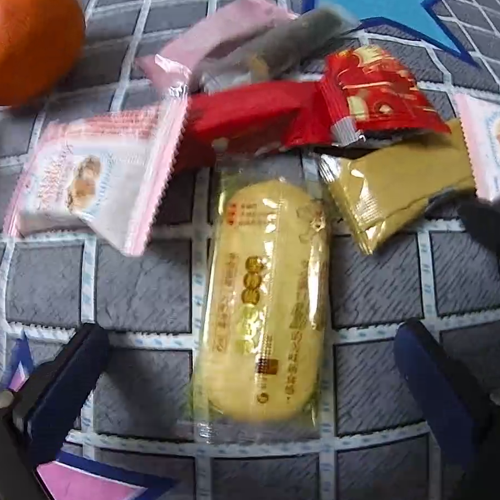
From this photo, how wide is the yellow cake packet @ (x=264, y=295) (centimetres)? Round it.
That'd be about 4 cm.

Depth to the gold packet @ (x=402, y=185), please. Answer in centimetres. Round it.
It's 11 cm away.

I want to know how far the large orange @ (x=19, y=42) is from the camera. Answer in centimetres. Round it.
I'd estimate 11 cm.

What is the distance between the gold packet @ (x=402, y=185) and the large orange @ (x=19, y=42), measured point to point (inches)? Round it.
~7 in

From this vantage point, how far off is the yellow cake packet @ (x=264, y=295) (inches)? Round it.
Close to 4 in.

